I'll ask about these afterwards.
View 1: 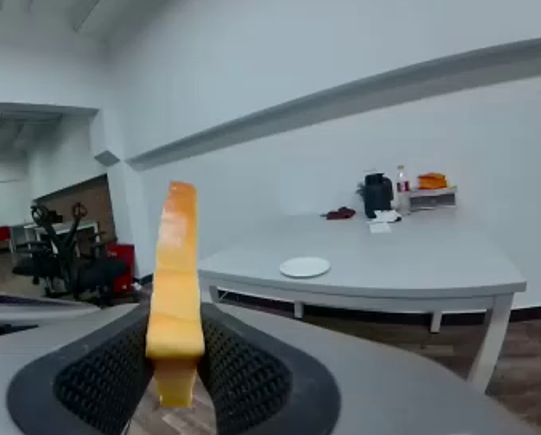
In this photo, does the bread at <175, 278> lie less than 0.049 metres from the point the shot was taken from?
nope
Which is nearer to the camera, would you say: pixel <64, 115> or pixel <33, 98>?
pixel <33, 98>
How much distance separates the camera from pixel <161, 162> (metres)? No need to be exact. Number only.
2.1
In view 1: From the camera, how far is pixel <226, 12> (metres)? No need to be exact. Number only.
1.3
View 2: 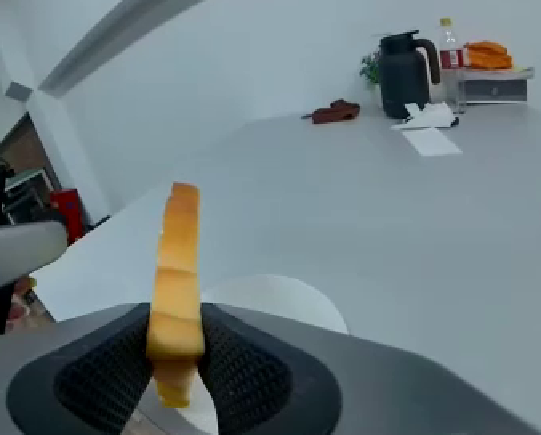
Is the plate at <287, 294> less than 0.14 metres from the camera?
nope
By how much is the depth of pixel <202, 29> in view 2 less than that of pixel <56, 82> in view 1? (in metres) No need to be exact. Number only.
0.6
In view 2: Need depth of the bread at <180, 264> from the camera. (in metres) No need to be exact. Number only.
0.1
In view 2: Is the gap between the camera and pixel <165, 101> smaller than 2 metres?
yep
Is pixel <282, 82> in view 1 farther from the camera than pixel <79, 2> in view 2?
yep
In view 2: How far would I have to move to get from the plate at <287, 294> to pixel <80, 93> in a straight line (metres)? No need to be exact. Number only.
1.9
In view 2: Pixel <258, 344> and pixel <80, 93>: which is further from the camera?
pixel <80, 93>
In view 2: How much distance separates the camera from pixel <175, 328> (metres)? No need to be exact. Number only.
0.1
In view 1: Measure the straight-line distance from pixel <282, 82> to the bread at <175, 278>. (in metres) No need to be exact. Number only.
1.5
